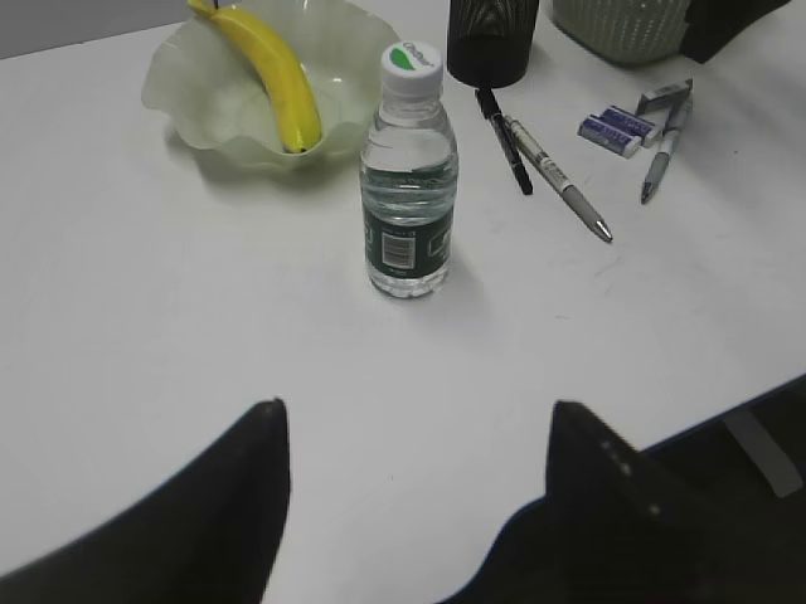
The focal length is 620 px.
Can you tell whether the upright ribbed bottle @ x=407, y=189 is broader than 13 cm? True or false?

False

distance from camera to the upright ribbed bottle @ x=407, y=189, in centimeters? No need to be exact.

35

